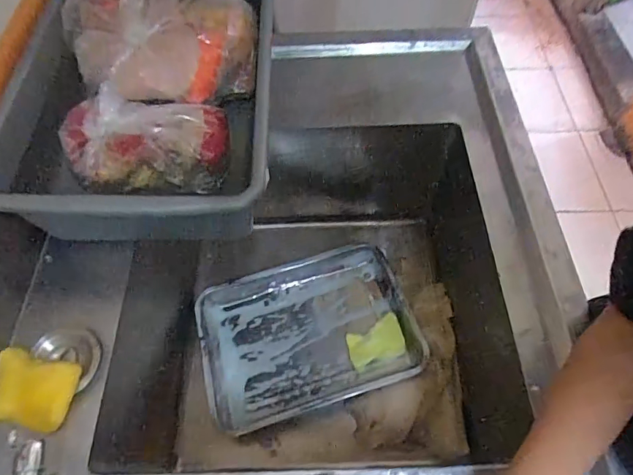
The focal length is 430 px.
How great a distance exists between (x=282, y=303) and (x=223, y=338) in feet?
0.43

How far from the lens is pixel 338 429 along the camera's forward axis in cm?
74.6

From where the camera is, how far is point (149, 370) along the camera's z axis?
2.490ft

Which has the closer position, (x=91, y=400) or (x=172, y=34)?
(x=91, y=400)

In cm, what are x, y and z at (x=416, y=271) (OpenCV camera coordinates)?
(20.0, 6.8, 86.2)

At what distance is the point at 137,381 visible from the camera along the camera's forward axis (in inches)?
29.41

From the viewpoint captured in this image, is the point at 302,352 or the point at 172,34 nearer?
the point at 172,34

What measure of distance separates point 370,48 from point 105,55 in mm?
438

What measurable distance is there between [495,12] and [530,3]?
210mm

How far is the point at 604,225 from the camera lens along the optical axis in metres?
1.56

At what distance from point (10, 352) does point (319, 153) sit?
1.789 ft

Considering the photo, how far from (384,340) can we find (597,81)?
1678 millimetres

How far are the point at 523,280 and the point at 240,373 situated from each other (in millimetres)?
511

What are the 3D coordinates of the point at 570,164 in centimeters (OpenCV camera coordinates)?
(100.6, -29.1, 170.4)

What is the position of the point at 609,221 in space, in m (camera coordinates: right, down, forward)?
(1.065, -0.057, 1.565)

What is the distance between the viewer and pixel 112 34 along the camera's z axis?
567mm

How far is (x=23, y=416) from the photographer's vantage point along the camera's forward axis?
0.48 meters

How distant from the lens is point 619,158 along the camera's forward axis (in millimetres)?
1670

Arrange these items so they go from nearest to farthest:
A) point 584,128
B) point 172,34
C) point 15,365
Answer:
point 15,365
point 172,34
point 584,128

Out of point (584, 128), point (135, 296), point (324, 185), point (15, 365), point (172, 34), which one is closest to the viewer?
point (15, 365)

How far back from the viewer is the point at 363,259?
2.880 ft

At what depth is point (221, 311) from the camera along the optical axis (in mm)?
864

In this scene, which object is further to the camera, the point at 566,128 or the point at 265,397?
the point at 566,128
